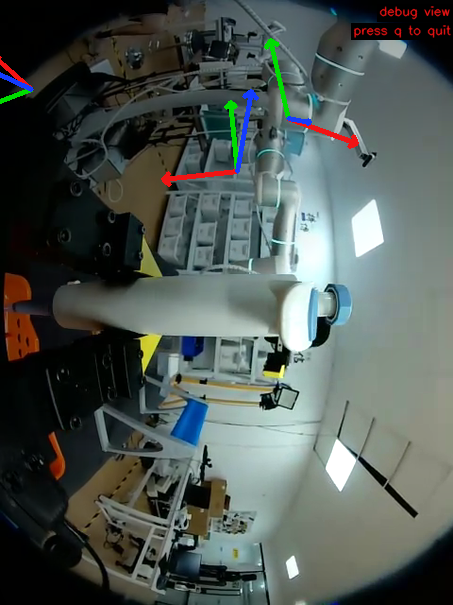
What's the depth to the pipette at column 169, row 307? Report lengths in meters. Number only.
0.08
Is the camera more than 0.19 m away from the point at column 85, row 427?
yes
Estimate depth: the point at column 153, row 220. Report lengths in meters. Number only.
2.15
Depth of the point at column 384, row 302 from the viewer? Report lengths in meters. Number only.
1.64
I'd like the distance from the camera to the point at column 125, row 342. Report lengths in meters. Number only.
0.07
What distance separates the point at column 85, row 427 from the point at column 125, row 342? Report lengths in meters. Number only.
0.48
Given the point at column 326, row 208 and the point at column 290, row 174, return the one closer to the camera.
point at column 290, row 174
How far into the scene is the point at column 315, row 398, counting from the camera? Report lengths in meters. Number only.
2.64
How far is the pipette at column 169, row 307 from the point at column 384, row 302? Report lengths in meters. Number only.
2.25
